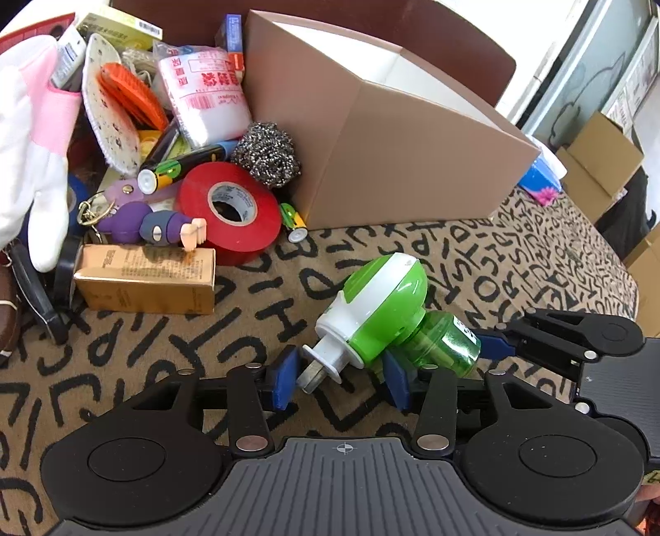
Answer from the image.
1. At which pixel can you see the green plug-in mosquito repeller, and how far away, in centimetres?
<384, 305>, 13.4cm
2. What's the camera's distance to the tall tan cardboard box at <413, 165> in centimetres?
approx. 21.3cm
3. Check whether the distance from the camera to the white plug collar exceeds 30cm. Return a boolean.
false
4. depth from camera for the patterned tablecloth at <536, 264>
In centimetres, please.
approx. 34.1cm
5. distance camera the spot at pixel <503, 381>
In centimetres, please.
approx. 8.6cm
